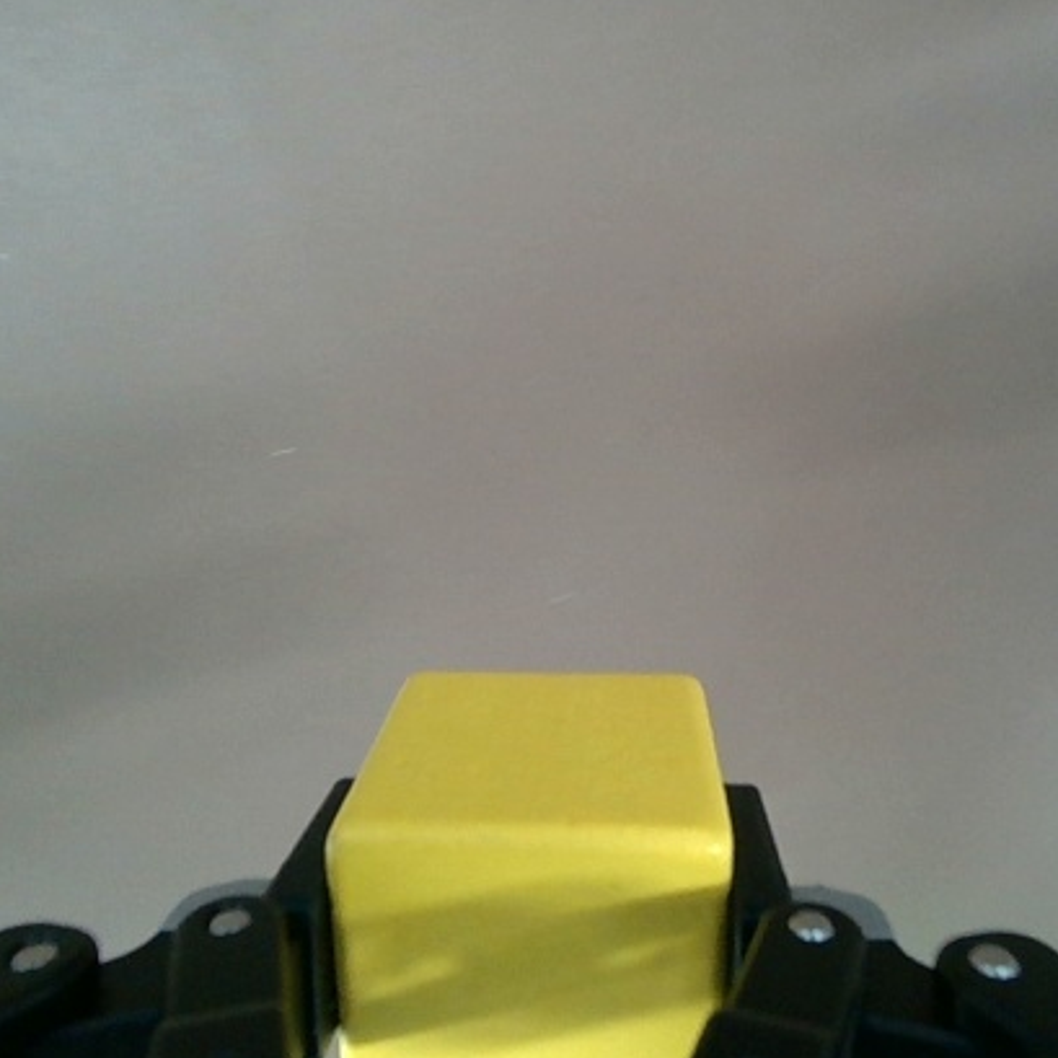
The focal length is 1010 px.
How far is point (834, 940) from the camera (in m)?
0.11
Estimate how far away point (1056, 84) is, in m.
0.42
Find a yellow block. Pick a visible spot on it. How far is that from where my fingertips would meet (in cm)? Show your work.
Where the fingertips would meet: at (553, 839), depth ~ 16.4 cm
Yellow block: at (529, 847), depth ~ 13.0 cm
Forward = object depth - fingertip depth = 13.0 - 16.4 = -3.4 cm
Right of the fingertips ~ -0.1 cm
Down from the fingertips ~ -1.1 cm
Total distance = sqrt(forward**2 + right**2 + down**2) = sqrt((-3.4)**2 + (-0.1)**2 + (-1.1)**2) = 3.6 cm
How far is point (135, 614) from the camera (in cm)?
50.5
